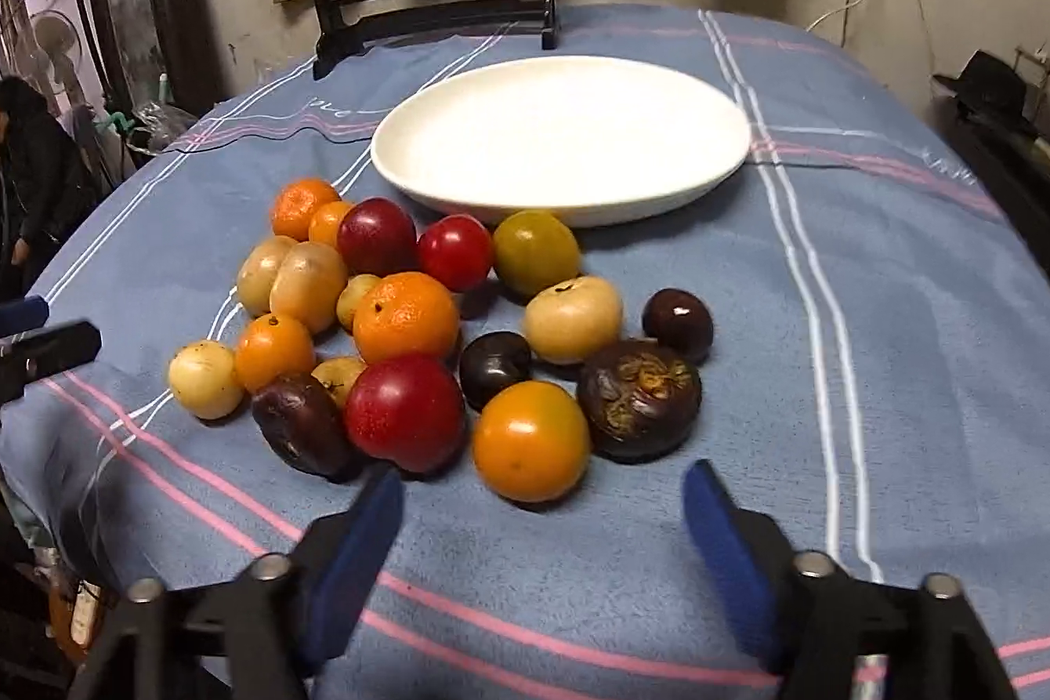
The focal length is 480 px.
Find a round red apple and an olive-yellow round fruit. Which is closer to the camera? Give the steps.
Round red apple: pixel (404, 407), depth ≈ 14.8 cm
Olive-yellow round fruit: pixel (574, 318), depth ≈ 18.0 cm
Comparison: 14.8 < 18.0
Answer: round red apple
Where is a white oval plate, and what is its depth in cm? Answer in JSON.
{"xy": [583, 138], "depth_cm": 32.6}
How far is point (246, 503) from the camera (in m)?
0.151
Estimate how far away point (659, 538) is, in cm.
14.4
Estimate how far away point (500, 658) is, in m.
0.116
